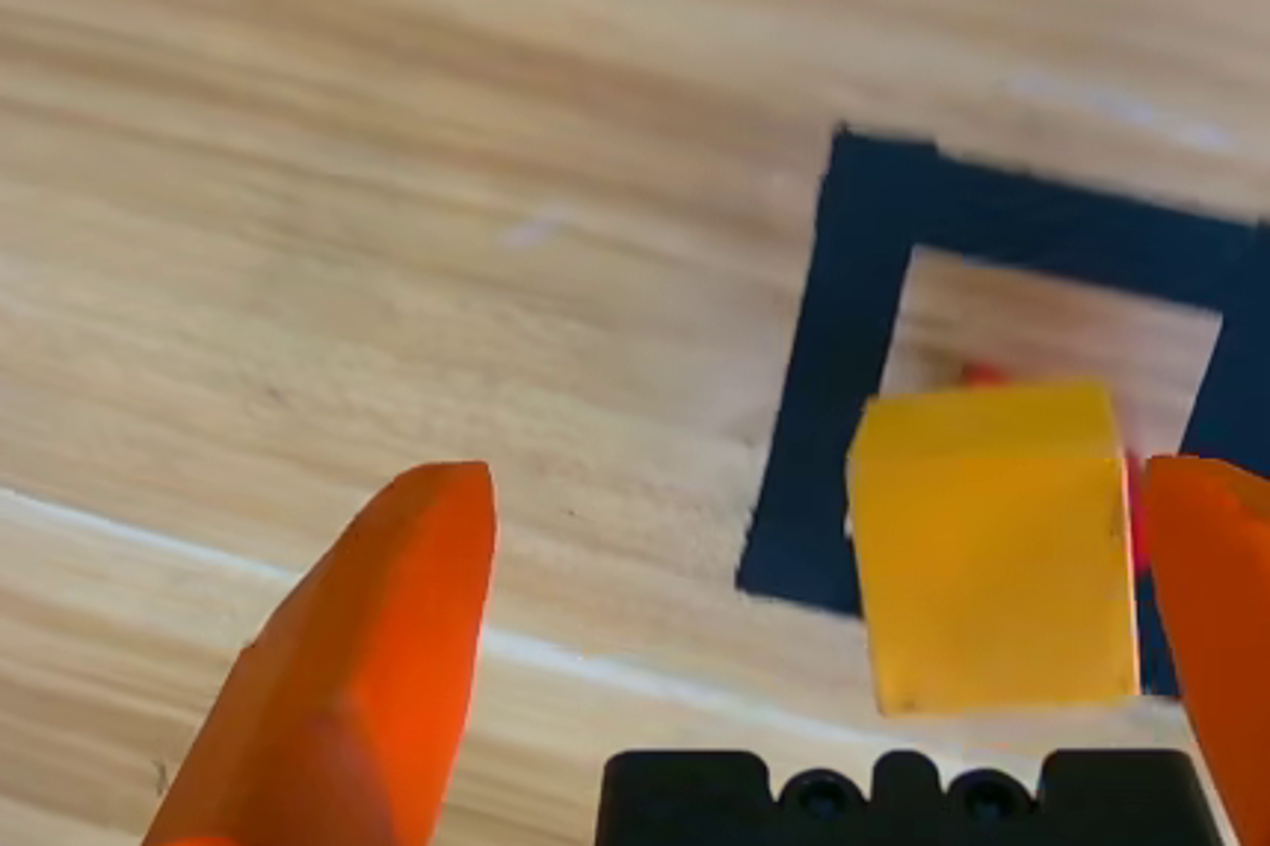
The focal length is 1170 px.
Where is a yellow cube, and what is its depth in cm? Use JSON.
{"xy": [987, 486], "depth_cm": 16.1}
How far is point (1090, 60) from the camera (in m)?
0.22
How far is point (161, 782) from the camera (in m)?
0.30
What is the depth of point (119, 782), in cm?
30.5
